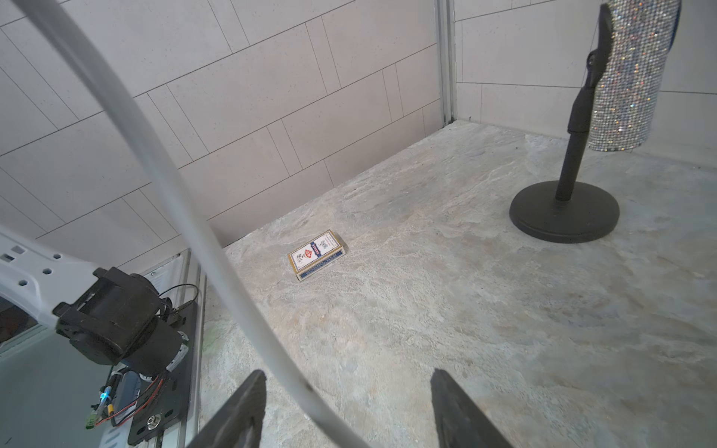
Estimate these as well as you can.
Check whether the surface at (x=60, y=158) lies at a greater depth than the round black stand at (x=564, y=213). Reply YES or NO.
YES
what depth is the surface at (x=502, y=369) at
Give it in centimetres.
24.4 centimetres or so.
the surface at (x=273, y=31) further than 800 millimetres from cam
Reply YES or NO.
NO
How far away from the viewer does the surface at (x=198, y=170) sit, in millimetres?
The camera is 567 millimetres from the surface at (x=198, y=170).
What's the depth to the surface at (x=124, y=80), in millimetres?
About 454 millimetres.
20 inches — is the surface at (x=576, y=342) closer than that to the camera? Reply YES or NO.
YES
